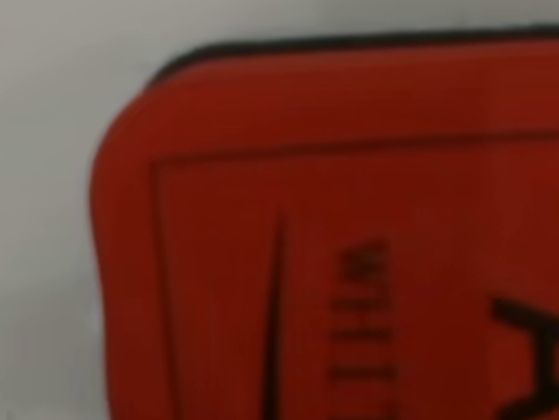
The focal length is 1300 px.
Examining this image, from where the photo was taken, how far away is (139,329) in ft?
0.348

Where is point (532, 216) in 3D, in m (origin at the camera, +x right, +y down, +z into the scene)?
(0.020, 0.000, 0.102)

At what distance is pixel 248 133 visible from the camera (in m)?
0.103

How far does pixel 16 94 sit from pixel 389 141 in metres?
0.043

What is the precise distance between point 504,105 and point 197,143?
2.4cm

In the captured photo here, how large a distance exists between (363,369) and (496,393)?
0.43 inches

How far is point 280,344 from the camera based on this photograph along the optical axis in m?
0.105

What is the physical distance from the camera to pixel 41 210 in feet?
0.431

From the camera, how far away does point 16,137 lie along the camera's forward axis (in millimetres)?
129

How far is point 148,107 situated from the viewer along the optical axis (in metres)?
0.104

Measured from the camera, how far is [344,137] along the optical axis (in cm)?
10.2

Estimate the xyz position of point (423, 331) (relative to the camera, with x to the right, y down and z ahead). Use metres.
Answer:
(0.012, 0.010, 0.104)

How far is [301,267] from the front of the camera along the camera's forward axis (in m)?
0.104

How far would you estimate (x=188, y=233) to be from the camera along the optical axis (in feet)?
0.343

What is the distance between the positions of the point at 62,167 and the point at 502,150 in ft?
0.156

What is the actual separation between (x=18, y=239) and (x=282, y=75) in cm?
4.1

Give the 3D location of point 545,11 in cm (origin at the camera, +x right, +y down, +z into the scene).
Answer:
(2.5, -1.8, 12.0)

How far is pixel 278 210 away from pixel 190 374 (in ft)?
0.050
